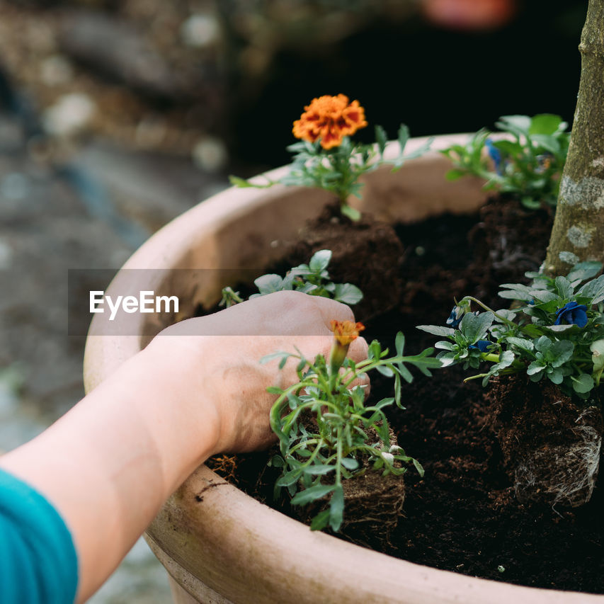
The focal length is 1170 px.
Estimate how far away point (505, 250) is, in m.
0.844
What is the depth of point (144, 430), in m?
0.619
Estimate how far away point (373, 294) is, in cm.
84.3
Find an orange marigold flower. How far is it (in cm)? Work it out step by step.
Position in the image: (329, 120)
Edges: (292, 132), (363, 110)
Apparent size = √((363 − 292)² + (132 − 110)²) = 74 px
True size ≈ 5.0 cm
Depth = focal length × true size ÷ apparent size = 1170 × 5.0 ÷ 74 = 79.1 cm
